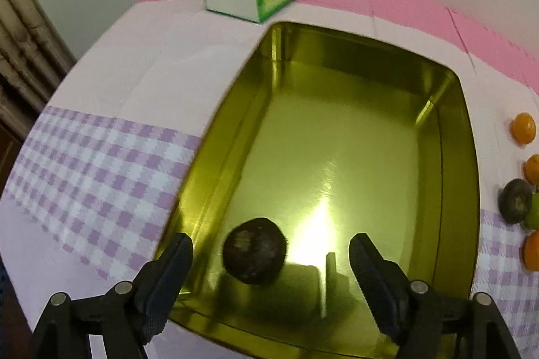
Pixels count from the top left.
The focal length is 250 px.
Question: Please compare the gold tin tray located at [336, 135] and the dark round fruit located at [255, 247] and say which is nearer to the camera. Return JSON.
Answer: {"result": "dark round fruit"}

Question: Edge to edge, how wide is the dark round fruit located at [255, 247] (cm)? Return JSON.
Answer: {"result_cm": 3.7}

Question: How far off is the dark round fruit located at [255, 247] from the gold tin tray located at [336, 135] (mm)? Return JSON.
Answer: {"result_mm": 113}

